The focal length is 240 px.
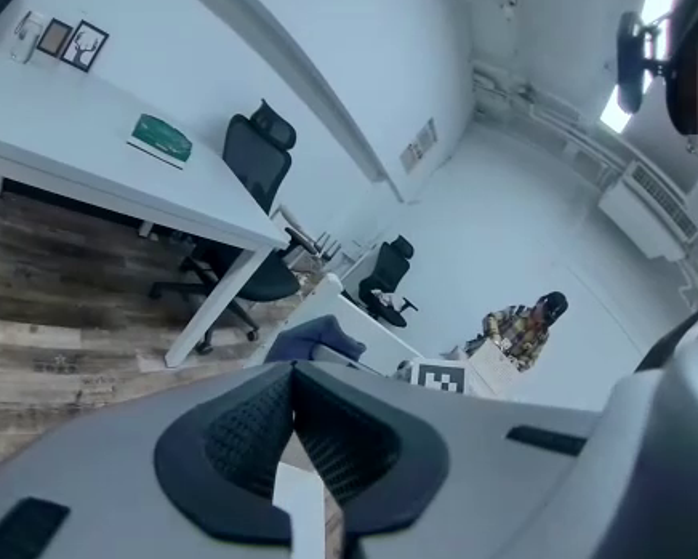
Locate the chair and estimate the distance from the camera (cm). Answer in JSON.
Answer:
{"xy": [385, 268], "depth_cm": 275.0}

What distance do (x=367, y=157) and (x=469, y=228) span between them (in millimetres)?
1452

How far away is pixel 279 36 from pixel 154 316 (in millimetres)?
1597

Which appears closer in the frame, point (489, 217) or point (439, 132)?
point (439, 132)

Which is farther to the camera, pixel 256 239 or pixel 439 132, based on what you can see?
pixel 439 132

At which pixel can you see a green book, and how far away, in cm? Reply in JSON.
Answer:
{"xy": [162, 140], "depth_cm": 40.7}

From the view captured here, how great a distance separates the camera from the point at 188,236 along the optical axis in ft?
4.767

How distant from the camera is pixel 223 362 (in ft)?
3.510

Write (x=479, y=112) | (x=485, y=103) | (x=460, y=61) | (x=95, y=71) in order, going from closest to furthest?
(x=95, y=71)
(x=460, y=61)
(x=485, y=103)
(x=479, y=112)

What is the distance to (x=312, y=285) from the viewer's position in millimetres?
2395

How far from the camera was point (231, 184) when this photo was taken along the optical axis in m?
0.714

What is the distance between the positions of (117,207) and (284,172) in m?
1.177

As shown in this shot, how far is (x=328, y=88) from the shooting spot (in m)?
1.245

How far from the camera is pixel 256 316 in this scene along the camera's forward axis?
1.554 m

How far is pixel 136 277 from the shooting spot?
946 mm

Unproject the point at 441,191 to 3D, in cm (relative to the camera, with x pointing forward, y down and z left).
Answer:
(286.0, -104.5, -116.1)

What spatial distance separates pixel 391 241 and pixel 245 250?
8.383 ft

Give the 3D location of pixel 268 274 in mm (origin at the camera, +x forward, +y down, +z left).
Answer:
(1124, -19, 388)

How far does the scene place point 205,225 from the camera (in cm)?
45.8
